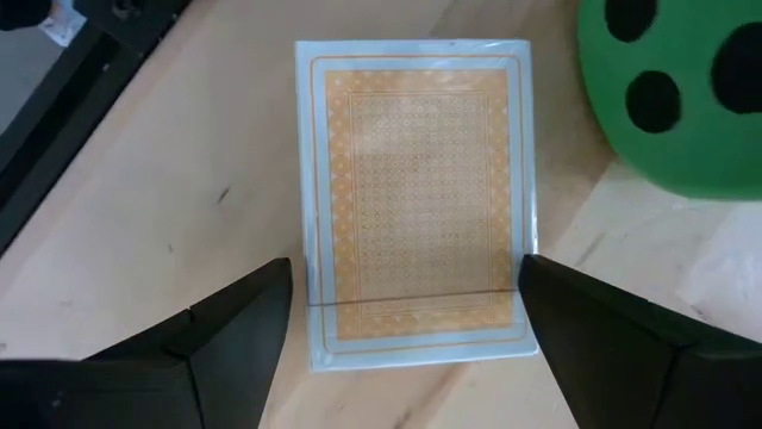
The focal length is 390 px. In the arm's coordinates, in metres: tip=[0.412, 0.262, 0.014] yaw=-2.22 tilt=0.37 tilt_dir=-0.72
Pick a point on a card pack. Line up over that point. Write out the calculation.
Card pack: pixel (413, 204)
Going straight down, the gripper lands at: (415, 278)
Error right in the picture ≈ -0.002 m
Error up in the picture ≈ 0.020 m
Picture right, in the arm's axes = (cos(yaw), sin(yaw)) = (cos(-2.22), sin(-2.22)) = (-0.605, -0.797)
Picture up, in the arm's axes = (-sin(yaw), cos(yaw)) = (0.797, -0.605)
Move = error right · picture right + error up · picture up = -0.002 · (-0.605, -0.797) + 0.020 · (0.797, -0.605) = (0.017, -0.011) m
Goal = tip + move = (0.412, 0.262) + (0.017, -0.011) = (0.429, 0.251) m
Length of the move = √(0.017² + (-0.011)²) = 0.02025 m
Lined up before moving (within 0.02 m)? 0.02025 ≥ 0.02, so no
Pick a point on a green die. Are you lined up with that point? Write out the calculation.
Green die: pixel (691, 88)
Going straight down, the gripper lands at: (415, 278)
Error right in the picture ≈ 0.062 m
Error up in the picture ≈ 0.047 m
Picture right, in the arm's axes = (cos(yaw), sin(yaw)) = (cos(-2.22), sin(-2.22)) = (-0.605, -0.797)
Picture up, in the arm's axes = (-sin(yaw), cos(yaw)) = (0.797, -0.605)
Move = error right · picture right + error up · picture up = 0.062 · (-0.605, -0.797) + 0.047 · (0.797, -0.605) = (0.000, -0.078) m
Goal = tip + move = (0.412, 0.262) + (0.000, -0.078) = (0.412, 0.184) m
Length of the move = √(0.000² + (-0.078)²) = 0.078 m
Lined up (within 0.02 m)? 0.078 ≥ 0.02, so no
